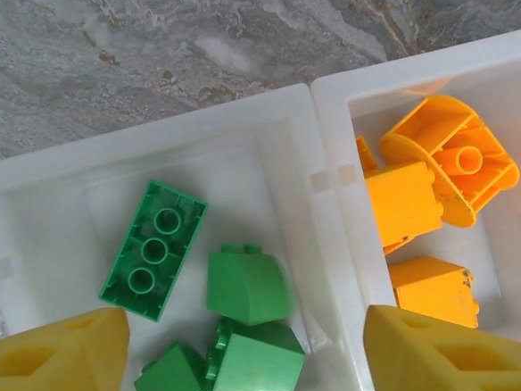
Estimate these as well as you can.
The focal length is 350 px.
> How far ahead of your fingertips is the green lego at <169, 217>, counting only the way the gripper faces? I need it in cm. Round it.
8 cm ahead.
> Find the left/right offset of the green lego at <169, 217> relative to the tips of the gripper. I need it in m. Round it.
Around 0.04 m left.
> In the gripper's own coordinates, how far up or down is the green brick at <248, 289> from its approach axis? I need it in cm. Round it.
Move the gripper 3 cm down.
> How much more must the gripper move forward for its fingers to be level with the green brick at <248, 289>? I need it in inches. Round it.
2 in more.
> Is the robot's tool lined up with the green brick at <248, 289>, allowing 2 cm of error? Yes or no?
No.
